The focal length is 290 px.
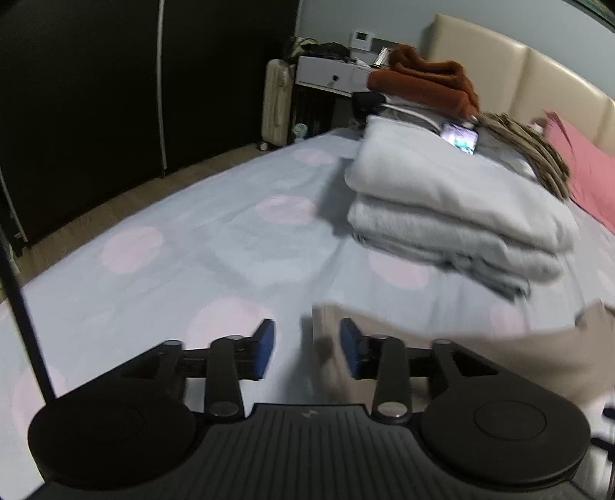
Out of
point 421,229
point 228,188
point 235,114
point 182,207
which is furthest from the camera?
point 235,114

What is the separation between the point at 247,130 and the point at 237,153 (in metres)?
0.137

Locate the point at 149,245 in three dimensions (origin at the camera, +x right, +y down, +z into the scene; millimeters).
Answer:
(-162, -14, 260)

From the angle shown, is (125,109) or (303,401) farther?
(125,109)

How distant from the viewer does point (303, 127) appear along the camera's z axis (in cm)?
136.4

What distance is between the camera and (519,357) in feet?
0.608

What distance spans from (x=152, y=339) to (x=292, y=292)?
12.2 centimetres

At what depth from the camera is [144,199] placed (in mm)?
1062

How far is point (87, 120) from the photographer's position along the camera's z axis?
0.707 metres

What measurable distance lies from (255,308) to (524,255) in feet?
0.912

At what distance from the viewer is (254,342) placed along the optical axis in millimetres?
104

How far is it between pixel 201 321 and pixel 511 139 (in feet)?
1.844

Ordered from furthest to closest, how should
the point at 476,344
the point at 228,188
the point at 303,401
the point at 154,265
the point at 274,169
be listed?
the point at 274,169 > the point at 228,188 > the point at 154,265 > the point at 476,344 > the point at 303,401

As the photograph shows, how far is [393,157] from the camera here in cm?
25.5

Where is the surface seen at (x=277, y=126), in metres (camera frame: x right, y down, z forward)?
(-0.160, -0.704, 1.393)

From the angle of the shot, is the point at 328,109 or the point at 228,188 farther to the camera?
the point at 328,109

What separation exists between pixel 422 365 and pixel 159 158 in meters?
1.332

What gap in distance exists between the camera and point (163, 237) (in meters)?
0.272

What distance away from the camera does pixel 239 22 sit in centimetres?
95.7

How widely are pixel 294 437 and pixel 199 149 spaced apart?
143.7 cm

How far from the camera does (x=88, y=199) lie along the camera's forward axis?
0.914 meters

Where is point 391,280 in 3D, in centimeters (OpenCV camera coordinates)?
(8.1, 2.0, 27.0)

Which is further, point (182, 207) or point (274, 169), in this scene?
point (274, 169)
